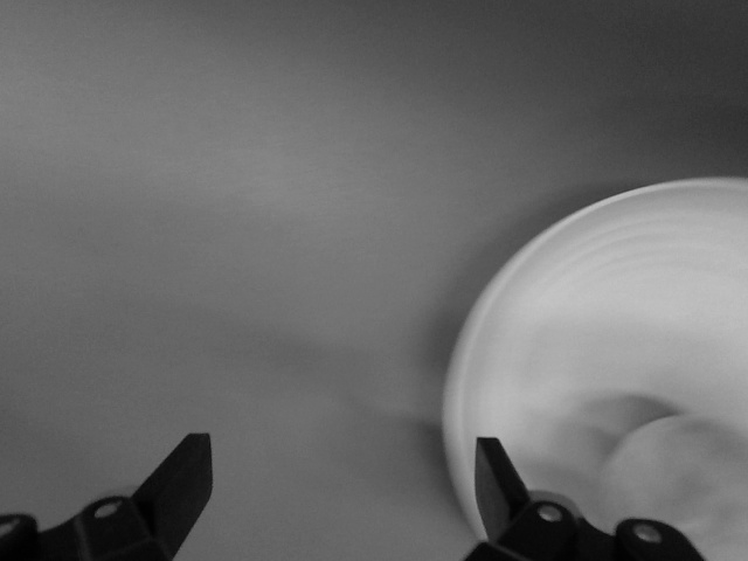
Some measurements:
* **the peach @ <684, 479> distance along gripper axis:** 1.3 inches
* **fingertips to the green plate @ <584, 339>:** Right: 4.7 inches, then up: 0.8 inches, then forward: 2.9 inches
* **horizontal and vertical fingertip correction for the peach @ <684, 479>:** Right: 5.9 inches, then down: 1.3 inches
